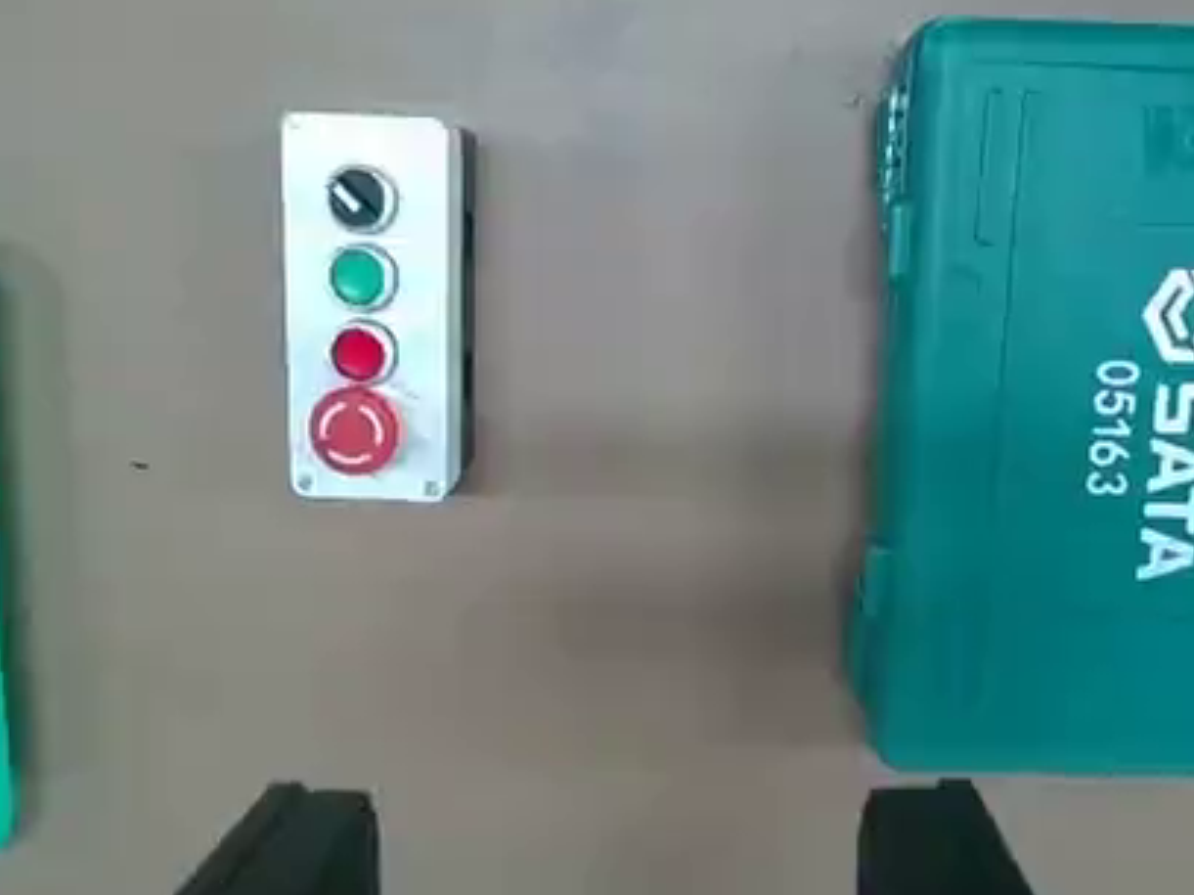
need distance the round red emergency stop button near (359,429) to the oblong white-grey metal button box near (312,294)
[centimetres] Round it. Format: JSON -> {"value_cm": 6}
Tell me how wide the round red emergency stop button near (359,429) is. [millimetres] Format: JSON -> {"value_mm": 39}
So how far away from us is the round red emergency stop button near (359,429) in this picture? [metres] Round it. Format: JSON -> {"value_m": 0.49}
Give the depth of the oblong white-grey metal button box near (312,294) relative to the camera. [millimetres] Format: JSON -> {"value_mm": 495}
